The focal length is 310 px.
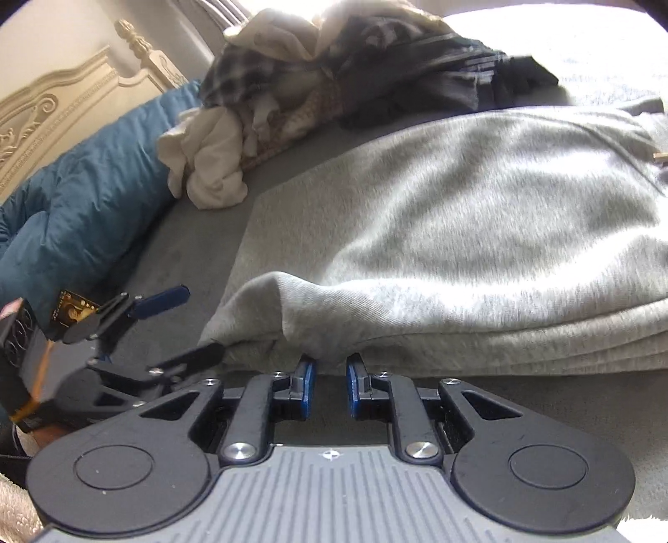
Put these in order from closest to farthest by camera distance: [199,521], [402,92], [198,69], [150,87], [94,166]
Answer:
[199,521] < [402,92] < [94,166] < [150,87] < [198,69]

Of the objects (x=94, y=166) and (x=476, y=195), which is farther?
(x=94, y=166)

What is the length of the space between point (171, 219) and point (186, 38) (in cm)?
144.4

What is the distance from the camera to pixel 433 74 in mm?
300

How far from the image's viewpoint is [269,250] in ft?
1.020

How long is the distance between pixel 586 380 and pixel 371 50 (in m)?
0.430

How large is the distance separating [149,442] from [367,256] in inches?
7.54

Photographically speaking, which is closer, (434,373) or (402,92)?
(434,373)

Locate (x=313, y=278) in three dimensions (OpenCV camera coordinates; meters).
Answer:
(-0.015, -0.006, 0.256)

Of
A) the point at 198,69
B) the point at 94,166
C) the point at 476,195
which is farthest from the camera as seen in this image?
the point at 198,69

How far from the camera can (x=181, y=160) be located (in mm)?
552

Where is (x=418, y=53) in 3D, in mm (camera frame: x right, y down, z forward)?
(113, -301, 307)

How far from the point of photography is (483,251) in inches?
6.97

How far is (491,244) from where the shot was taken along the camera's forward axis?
0.177 m

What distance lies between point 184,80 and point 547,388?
1698 mm

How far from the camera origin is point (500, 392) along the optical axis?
0.150m

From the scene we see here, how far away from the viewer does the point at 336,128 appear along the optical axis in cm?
43.1

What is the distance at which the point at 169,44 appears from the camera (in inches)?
43.00

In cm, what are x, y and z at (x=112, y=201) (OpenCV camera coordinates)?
(-46.6, -18.2, 52.5)

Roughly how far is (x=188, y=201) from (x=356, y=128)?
0.408 meters

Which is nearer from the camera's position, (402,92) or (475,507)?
(475,507)

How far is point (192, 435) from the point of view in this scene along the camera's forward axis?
6.0 cm

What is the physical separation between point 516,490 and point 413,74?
402mm
